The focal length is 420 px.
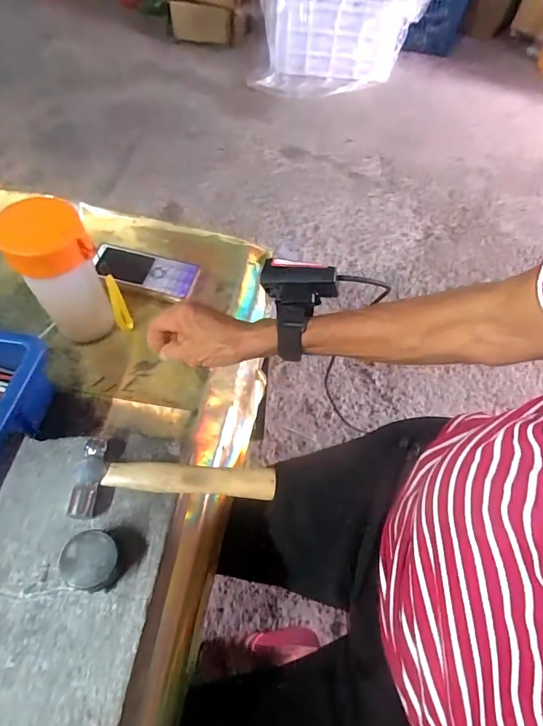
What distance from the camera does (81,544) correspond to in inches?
10.88

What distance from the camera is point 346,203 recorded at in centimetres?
151.0

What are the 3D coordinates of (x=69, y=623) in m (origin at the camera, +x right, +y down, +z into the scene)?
(-0.136, 0.176, 0.267)

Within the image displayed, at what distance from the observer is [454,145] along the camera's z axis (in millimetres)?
1731

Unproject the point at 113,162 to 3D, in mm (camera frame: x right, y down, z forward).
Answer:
(-590, -737, 1682)

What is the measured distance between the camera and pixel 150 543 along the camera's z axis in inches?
11.79

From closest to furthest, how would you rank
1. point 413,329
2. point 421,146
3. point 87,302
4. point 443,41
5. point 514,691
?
point 514,691 < point 413,329 < point 87,302 < point 421,146 < point 443,41

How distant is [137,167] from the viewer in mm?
1627

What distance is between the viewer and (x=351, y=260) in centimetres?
135.5

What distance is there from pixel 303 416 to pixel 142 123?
4.720 ft

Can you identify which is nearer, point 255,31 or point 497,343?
point 497,343

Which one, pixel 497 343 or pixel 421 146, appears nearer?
pixel 497 343

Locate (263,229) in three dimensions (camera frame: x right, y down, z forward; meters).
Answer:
(-0.025, -0.417, 1.406)

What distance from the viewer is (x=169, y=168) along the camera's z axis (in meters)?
1.619

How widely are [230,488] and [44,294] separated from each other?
0.264 metres

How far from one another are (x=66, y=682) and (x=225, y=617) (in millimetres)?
606

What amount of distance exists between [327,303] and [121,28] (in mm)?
1839

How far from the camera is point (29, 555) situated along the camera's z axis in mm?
289

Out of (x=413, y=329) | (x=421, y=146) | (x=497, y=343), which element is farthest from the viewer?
(x=421, y=146)

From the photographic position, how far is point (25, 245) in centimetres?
35.7

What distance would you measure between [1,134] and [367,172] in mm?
1325

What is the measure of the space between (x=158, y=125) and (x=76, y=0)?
95.7 cm

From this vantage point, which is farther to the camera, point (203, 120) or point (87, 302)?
point (203, 120)
